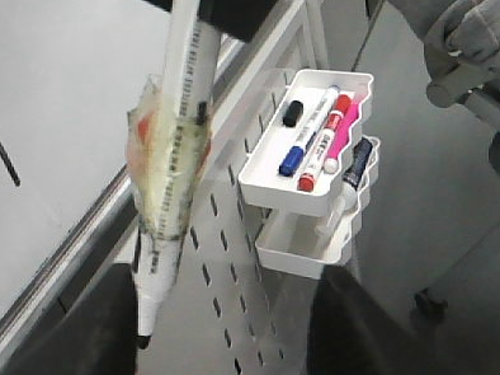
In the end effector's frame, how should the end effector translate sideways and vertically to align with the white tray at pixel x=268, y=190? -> Right: 1.7 inches and down: 6.8 inches.
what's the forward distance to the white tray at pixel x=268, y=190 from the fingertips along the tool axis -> 15.8 inches.
